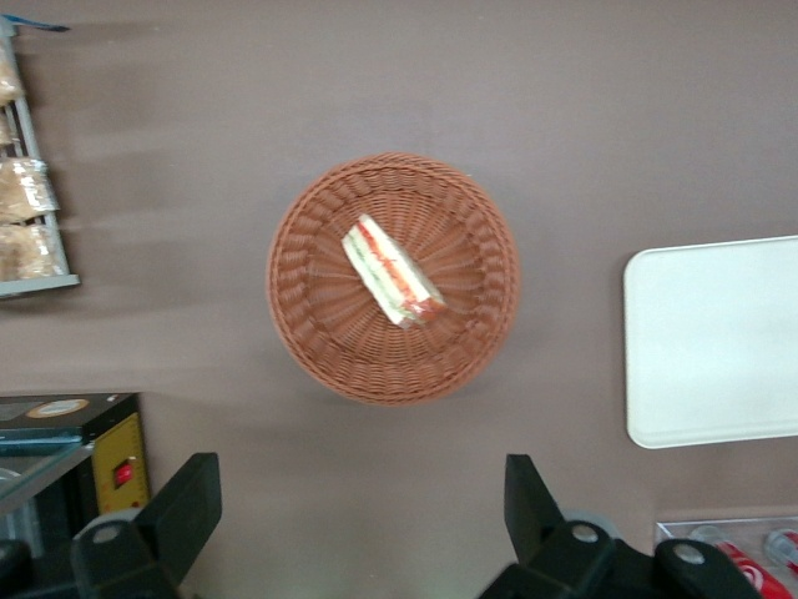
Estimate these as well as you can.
> Say right or left: where is the basket at [313, 337] relative to the gripper jaws in the photo?
left
> Quick check: is the sandwich more than 4cm off the gripper's aim line?
no
